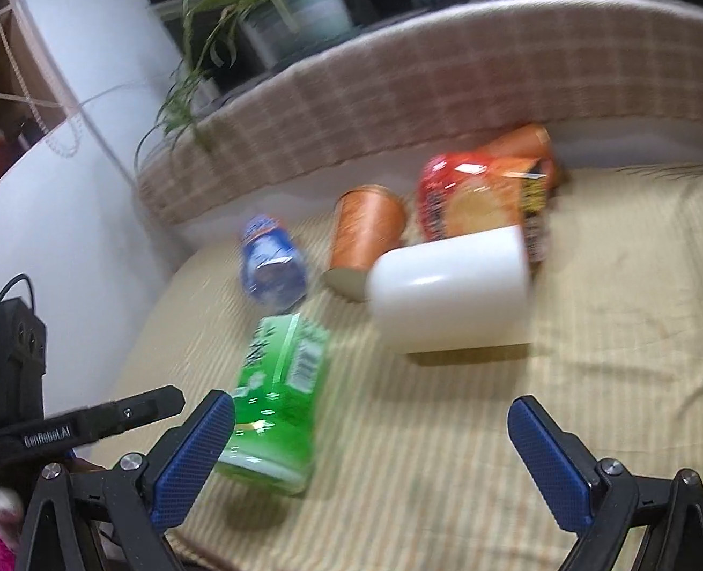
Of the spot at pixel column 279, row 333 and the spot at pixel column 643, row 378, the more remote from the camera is the spot at pixel column 279, row 333.
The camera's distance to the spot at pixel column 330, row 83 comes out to 304 mm.
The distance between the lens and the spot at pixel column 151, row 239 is 589 mm.
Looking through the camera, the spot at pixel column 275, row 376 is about 206 mm away.
